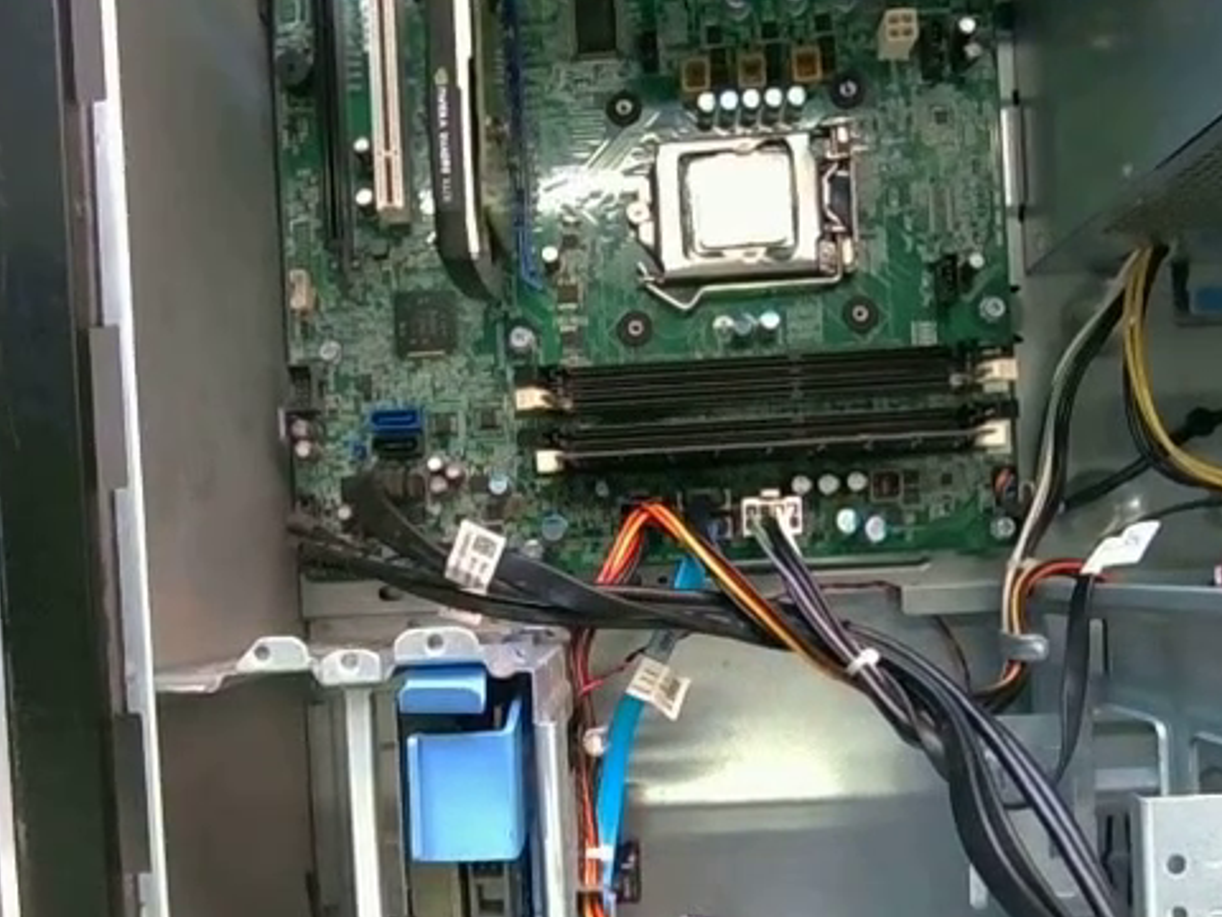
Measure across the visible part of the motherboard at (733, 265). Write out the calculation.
Physical size ~ 24.4 cm
Edges: (286, 272), (1007, 262)
Size in the image = sqrt((1007 - 286)**2 + (272 - 262)**2) = 721 px
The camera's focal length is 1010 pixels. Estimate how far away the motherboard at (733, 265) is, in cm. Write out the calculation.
Distance = focal length * physical size / size in the image = 1010 * 24.4 / 721 = 34.2 cm
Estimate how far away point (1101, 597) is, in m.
0.27
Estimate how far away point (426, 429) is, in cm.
34.6
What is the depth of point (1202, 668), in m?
0.23
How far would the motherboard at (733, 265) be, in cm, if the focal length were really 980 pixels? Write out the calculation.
Distance = focal length * physical size / size in the image = 980 * 24.4 / 721 = 33.2 cm
